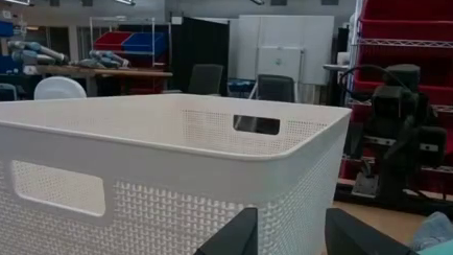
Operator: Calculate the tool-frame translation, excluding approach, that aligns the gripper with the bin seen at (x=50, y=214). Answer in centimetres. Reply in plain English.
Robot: Move the gripper 15.8 centimeters to the left and 5.4 centimeters down.
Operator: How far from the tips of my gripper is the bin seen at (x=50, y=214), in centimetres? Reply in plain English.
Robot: Looks like 19.9 centimeters.
